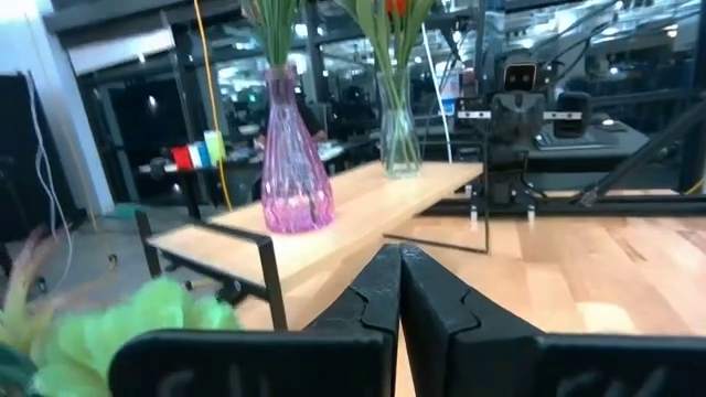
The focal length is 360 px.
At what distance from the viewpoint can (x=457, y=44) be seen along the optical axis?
2953mm

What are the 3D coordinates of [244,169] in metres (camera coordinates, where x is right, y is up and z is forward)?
(-0.734, 0.216, 2.337)

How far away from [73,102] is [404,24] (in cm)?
490.4

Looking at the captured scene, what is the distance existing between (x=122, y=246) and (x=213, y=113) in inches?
64.04

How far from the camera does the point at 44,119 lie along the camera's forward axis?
142.13 inches

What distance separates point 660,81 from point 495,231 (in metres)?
3.619

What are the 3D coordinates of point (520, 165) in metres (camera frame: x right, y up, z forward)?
(0.313, 0.069, 0.681)

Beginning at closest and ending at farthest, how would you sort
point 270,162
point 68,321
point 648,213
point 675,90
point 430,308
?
1. point 430,308
2. point 68,321
3. point 270,162
4. point 648,213
5. point 675,90

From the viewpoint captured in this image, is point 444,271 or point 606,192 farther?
point 606,192

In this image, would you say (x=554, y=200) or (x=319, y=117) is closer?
(x=554, y=200)

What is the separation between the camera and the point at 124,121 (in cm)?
410.1

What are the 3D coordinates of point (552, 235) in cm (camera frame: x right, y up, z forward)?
(34.0, -5.8, 61.6)

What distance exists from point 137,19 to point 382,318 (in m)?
4.832

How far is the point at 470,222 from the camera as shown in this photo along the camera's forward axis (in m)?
0.723

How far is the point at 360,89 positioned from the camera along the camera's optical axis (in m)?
3.536

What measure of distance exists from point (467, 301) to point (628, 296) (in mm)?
478

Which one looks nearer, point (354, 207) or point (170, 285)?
point (170, 285)

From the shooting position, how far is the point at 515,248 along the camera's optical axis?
585 mm

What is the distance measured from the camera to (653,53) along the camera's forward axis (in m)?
3.085

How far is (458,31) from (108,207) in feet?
14.316

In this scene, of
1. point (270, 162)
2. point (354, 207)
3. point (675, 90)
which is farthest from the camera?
point (675, 90)

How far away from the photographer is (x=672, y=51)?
10.031ft

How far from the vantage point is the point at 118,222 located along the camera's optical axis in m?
4.211
